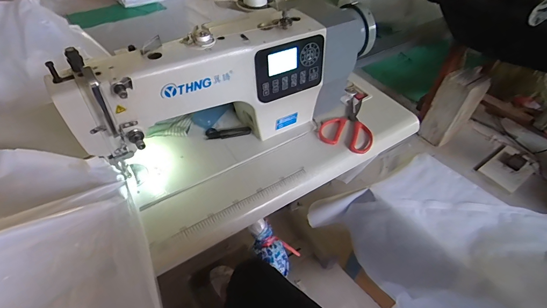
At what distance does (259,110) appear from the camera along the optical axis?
62.0 cm

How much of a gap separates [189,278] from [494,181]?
1.469m

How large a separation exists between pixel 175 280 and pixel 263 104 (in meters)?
0.824

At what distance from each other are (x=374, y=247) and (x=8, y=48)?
1.423 m

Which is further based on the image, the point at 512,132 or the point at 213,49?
the point at 512,132

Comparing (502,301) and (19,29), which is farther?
(19,29)

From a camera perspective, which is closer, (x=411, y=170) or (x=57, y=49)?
(x=411, y=170)

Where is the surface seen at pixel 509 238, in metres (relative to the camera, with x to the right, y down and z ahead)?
(0.591, 0.212, 0.784)

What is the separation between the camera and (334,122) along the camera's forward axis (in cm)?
73.9

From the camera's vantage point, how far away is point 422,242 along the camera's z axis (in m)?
0.796

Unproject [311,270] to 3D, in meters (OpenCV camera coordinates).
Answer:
(0.154, 0.470, 1.271)

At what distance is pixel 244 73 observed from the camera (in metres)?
0.551

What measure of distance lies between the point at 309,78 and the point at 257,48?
14.5 cm

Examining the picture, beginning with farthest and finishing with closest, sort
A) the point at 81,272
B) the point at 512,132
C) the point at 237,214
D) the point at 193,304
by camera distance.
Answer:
the point at 512,132
the point at 193,304
the point at 237,214
the point at 81,272

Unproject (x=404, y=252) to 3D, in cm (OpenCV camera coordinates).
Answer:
(35.4, 26.6, 84.5)

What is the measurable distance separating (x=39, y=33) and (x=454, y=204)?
1.500m

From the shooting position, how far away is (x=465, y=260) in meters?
0.721

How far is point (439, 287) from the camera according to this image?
2.576ft

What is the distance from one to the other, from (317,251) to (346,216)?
33.9 cm

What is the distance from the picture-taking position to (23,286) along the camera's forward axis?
45.0 cm

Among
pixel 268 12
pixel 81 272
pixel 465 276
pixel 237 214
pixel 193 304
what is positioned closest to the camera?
pixel 81 272

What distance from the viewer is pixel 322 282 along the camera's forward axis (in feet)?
4.069

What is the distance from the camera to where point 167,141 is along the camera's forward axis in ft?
2.233
